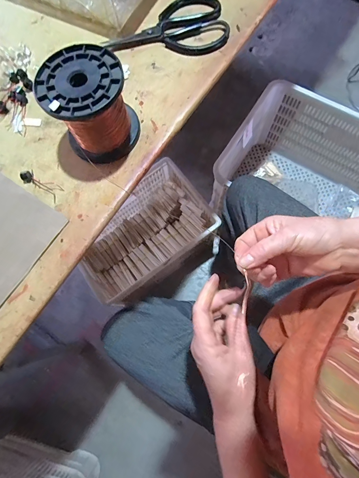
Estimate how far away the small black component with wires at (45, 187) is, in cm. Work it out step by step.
Opposite edges: (19, 172), (55, 196)
Real size ≈ 5.5 cm
Size in pixels = sqrt((55 - 19)^2 + (196 - 172)^2) = 43 px
Focal length ≈ 270 px
Depth = focal length * real size / size in pixels = 270 * 5.5 / 43 = 34.5 cm
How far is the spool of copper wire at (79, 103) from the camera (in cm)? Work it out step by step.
Opposite edges: (55, 52), (130, 151)
Real size ≈ 15.1 cm
Size in pixels = sqrt((130 - 55)^2 + (151 - 52)^2) = 124 px
Depth = focal length * real size / size in pixels = 270 * 15.1 / 124 = 32.9 cm
